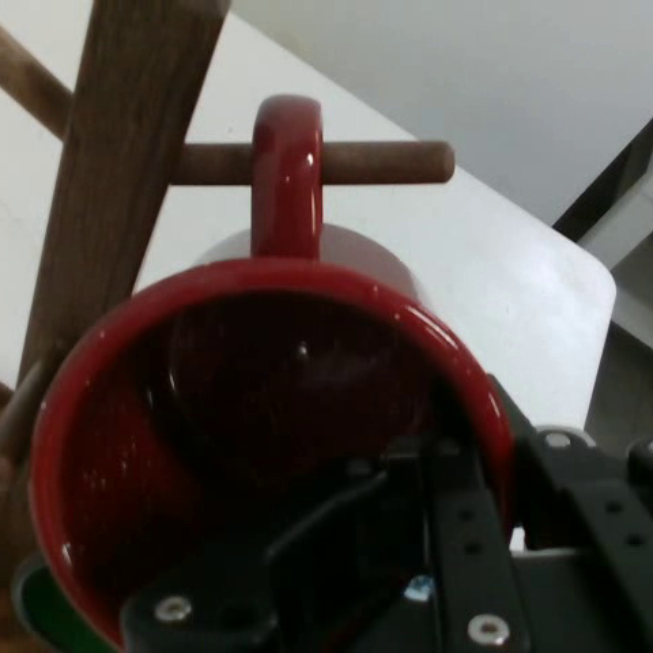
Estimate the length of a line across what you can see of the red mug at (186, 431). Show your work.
True size ≈ 8.7 cm
Edges: (36, 525), (406, 296)
Size in pixels = √((406 − 36)² + (525 − 296)²) = 435 px
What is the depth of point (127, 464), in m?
0.199
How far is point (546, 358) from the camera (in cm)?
59.8
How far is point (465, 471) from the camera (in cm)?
13.9
